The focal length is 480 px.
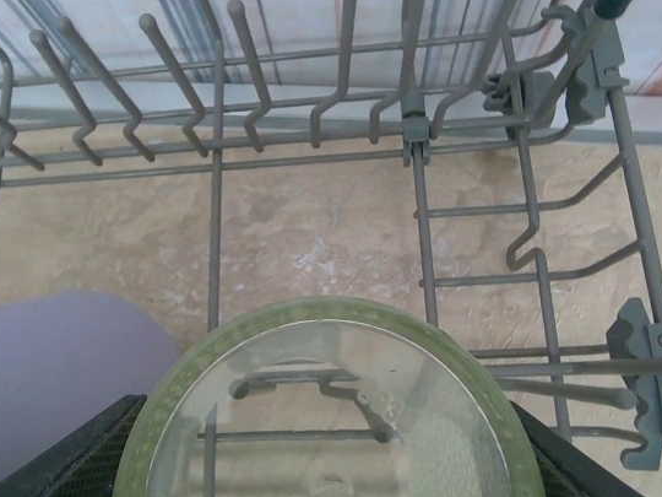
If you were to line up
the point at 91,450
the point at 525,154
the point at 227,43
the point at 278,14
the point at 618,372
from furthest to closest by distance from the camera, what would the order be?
1. the point at 227,43
2. the point at 278,14
3. the point at 525,154
4. the point at 618,372
5. the point at 91,450

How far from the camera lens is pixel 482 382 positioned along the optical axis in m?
0.085

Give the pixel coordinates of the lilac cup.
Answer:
(21, 376)

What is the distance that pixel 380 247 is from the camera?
24.0 centimetres

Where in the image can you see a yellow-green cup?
(332, 436)

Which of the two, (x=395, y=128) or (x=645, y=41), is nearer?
(x=395, y=128)

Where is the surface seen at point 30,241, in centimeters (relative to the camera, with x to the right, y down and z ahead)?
(-16.3, -0.4, 25.4)

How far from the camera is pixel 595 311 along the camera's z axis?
22.5 centimetres

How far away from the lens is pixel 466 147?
227mm

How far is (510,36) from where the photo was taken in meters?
0.217

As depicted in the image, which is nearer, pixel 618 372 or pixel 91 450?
pixel 91 450

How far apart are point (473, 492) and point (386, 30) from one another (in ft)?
0.693

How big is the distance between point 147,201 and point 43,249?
0.202ft

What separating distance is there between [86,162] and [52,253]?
53mm

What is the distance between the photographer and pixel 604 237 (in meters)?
0.235

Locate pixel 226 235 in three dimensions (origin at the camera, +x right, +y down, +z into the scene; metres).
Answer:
(-0.054, -0.007, 0.248)

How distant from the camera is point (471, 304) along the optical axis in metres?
0.229

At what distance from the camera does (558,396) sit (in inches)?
7.08

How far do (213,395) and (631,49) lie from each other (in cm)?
26.4
